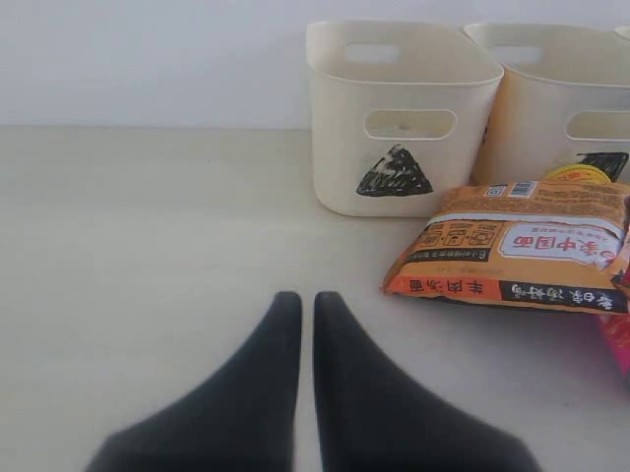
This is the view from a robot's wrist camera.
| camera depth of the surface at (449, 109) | 405 mm |
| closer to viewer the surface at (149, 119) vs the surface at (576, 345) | the surface at (576, 345) |
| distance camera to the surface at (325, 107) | 417 mm |
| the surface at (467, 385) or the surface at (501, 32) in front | the surface at (467, 385) |
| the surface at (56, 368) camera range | 319 mm |
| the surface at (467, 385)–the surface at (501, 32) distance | 461 mm |
